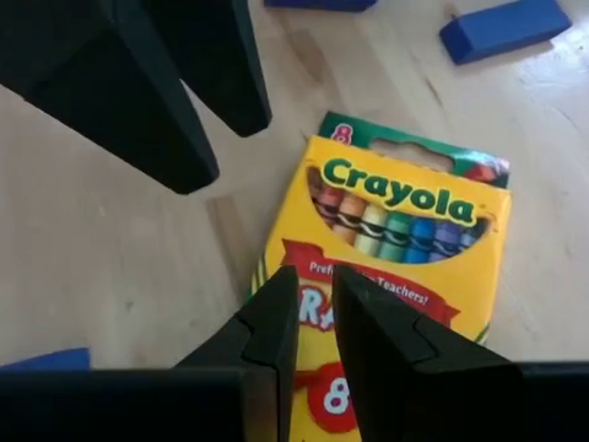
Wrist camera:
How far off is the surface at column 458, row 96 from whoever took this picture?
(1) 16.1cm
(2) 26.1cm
(1) 16.1cm
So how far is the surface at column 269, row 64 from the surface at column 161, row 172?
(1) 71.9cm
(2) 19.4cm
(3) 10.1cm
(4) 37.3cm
(3) 10.1cm
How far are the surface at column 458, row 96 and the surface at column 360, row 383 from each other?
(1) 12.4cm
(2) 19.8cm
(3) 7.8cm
(1) 12.4cm
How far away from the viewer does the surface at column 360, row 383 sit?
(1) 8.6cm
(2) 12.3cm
(1) 8.6cm
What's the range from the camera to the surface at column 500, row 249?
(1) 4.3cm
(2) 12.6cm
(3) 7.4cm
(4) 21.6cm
(2) 12.6cm
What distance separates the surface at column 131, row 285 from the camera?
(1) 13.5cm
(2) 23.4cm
(1) 13.5cm
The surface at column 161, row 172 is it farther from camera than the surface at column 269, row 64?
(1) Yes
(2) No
(2) No
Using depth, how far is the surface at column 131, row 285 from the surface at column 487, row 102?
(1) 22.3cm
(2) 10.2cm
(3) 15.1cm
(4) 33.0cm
(3) 15.1cm
